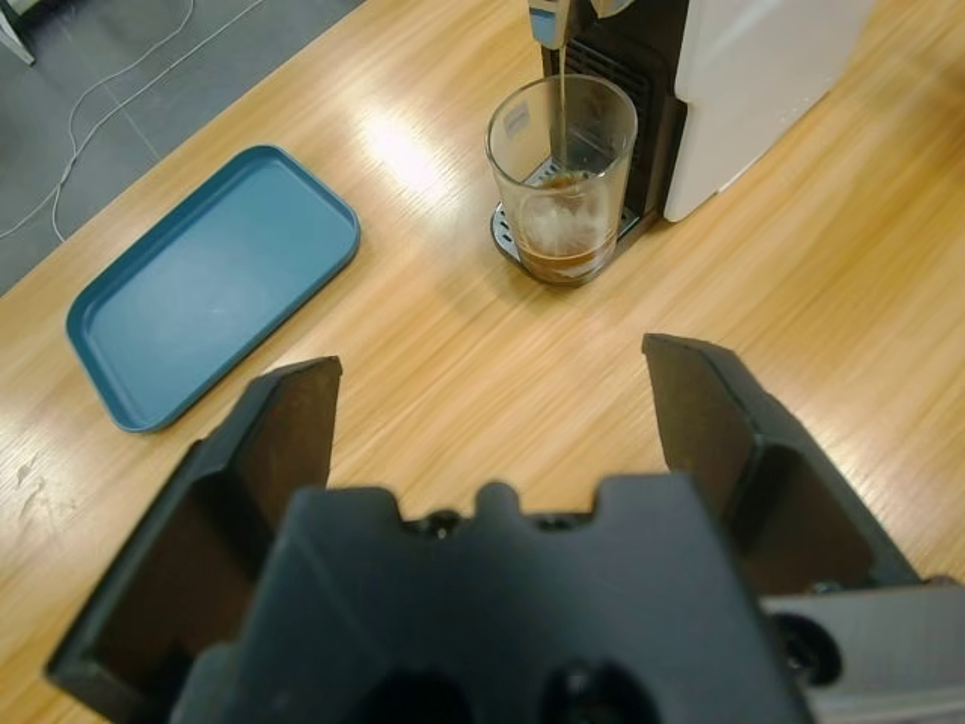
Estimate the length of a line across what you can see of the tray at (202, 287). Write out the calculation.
Real size ≈ 24.1 cm
Edge pixels: (95, 384), (318, 183)
Size in the image = sqrt((318 - 95)^2 + (384 - 183)^2) = 300 px
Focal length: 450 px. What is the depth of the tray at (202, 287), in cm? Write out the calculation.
Depth = focal length * real size / size in the image = 450 * 24.1 / 300 = 36.1 cm
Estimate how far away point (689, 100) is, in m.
0.210
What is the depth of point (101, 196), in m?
1.651
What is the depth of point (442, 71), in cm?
39.8
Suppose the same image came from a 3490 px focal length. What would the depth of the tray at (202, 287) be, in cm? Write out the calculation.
Depth = focal length * real size / size in the image = 3490 * 24.1 / 300 = 280.4 cm
